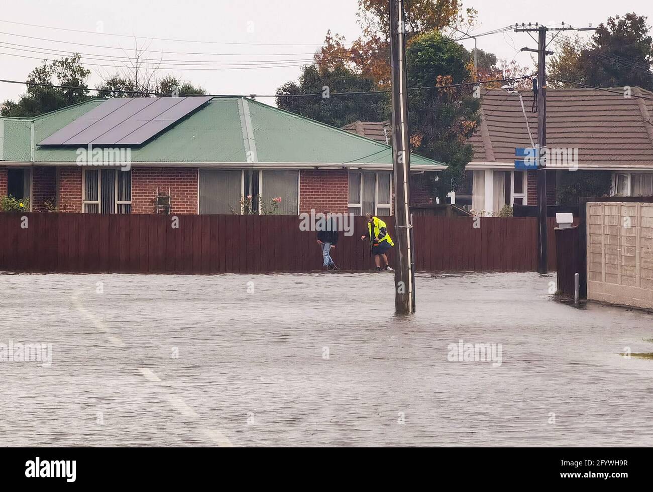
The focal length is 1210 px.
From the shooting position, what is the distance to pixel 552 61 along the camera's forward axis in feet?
260

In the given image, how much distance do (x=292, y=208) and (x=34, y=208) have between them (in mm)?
9636

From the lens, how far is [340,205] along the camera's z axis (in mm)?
42000

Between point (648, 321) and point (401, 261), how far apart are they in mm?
4586

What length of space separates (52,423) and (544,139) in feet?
92.1

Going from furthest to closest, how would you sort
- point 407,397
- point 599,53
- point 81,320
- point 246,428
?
point 599,53
point 81,320
point 407,397
point 246,428

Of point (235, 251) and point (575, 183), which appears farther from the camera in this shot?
point (575, 183)

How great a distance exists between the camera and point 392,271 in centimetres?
3822

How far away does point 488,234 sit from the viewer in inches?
1567

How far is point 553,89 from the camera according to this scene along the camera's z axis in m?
56.7

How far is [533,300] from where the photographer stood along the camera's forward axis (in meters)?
26.3

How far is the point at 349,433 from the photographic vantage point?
9.72 m

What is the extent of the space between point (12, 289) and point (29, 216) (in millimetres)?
8539

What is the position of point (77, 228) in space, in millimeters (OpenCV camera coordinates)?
(-7584, -519, 36812)

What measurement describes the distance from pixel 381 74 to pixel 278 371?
2304 inches

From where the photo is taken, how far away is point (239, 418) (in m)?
10.4

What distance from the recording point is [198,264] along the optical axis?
122 feet

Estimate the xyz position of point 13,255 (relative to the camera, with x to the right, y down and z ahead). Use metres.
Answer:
(-9.51, 0.27, 36.75)

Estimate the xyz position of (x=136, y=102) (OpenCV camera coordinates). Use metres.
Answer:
(-7.48, -5.67, 47.62)

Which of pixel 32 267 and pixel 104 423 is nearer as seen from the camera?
pixel 104 423

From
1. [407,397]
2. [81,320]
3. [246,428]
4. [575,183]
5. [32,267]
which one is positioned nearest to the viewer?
[246,428]

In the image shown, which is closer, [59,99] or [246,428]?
[246,428]
